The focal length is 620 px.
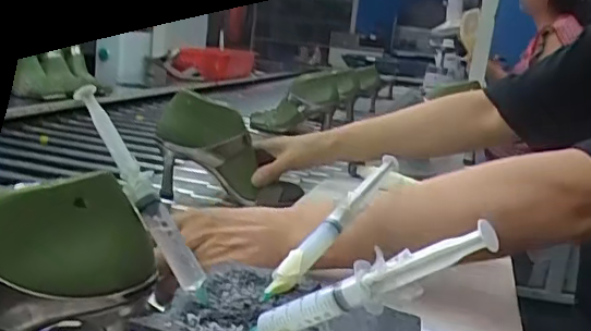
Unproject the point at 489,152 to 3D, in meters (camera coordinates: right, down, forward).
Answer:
(0.306, -0.020, 0.985)

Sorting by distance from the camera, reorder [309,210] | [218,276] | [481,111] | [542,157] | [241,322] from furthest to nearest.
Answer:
1. [481,111]
2. [309,210]
3. [542,157]
4. [218,276]
5. [241,322]

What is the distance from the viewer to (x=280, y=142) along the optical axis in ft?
3.105

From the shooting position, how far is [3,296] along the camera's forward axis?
39.4 centimetres

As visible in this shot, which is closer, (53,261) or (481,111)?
(53,261)

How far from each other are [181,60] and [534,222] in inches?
81.27

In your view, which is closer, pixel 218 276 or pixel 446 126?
pixel 218 276

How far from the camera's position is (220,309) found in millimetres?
404

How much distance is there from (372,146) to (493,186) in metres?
0.511

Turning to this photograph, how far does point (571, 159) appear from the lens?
1.643 feet

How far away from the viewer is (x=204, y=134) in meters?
0.963

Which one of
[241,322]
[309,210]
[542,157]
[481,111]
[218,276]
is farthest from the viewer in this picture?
[481,111]

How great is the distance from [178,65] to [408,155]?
5.186 ft

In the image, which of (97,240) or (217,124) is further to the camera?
(217,124)

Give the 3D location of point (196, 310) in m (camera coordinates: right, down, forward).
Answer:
(-0.063, 0.093, 0.397)

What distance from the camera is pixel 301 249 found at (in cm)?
45.5

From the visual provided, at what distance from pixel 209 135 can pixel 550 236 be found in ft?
1.879

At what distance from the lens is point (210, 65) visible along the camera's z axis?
9.073ft

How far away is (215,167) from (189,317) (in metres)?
0.559

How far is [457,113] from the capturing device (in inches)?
36.07

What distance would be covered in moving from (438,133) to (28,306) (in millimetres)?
715

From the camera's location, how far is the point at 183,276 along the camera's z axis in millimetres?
404

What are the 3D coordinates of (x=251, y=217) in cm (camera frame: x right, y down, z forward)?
(-3.8, 4.5, 53.8)
